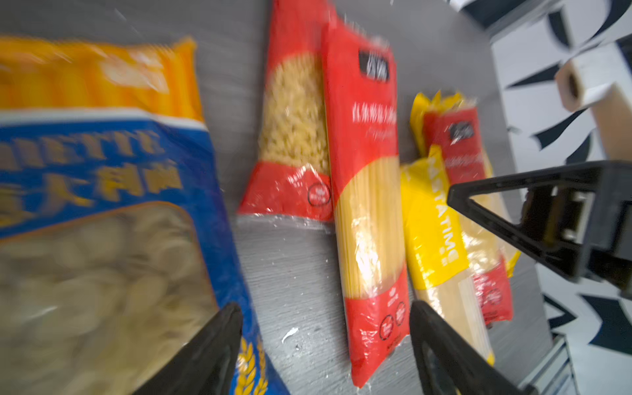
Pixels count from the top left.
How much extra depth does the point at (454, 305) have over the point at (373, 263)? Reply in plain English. Something like 7.5 cm.
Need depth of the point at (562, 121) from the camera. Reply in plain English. Close to 52.4 cm.
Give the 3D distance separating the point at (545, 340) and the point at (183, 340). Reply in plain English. Roughly 66.5 cm in a straight line.
